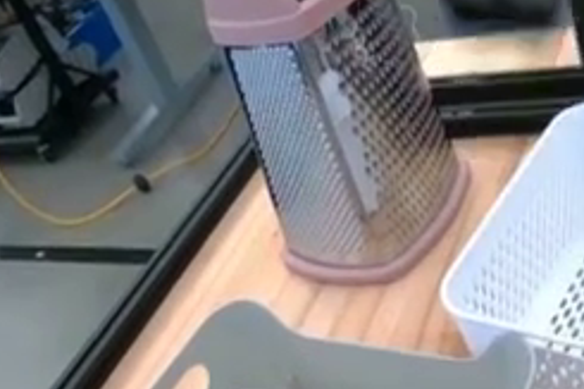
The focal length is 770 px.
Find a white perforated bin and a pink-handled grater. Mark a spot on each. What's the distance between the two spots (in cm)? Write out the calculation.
White perforated bin: at (539, 280), depth ≈ 47.3 cm
Pink-handled grater: at (365, 175), depth ≈ 51.5 cm
Gap across the image ≈ 13.0 cm
Depth gap = 51.5 − 47.3 = 4.2 cm
Straight-line distance = √(gap across the image² + depth gap²) = √(13.0² + 4.2²) = 13.7 cm
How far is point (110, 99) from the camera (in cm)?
321.8
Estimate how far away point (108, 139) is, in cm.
296.3
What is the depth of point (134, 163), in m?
2.77
